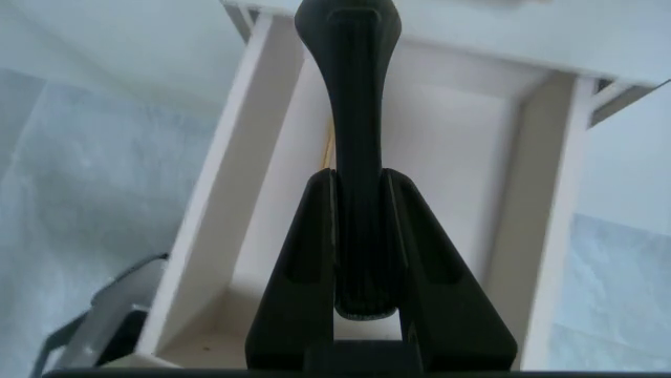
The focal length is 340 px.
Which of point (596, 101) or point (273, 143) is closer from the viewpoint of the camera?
point (596, 101)

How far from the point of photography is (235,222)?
1.475 feet

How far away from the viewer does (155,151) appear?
972 millimetres

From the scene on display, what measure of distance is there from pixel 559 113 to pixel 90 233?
43.08 inches

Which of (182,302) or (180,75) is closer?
(182,302)

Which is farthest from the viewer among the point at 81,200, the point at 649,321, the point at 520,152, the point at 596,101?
the point at 81,200

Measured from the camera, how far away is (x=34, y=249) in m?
0.943

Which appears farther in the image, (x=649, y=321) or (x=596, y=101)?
(x=649, y=321)

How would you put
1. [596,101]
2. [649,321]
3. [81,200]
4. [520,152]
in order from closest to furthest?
[596,101] < [520,152] < [649,321] < [81,200]

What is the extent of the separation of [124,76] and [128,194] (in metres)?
0.446

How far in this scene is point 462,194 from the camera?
0.475m

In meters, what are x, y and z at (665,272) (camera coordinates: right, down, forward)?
(0.733, 0.182, 0.745)

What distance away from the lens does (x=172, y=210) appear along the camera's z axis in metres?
0.919

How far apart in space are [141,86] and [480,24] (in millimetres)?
620

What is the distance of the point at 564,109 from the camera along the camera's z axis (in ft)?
1.159

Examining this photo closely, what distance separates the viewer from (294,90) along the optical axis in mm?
518

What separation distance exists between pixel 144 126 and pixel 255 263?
734 millimetres

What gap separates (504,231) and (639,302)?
574 mm

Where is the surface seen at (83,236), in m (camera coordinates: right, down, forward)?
(-0.690, 0.130, 0.934)

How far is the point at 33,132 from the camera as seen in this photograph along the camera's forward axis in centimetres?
100.9

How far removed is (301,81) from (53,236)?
2.940ft

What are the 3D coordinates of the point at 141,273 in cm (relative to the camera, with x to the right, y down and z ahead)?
(-39.9, 17.4, 70.4)

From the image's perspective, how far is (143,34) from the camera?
419 millimetres
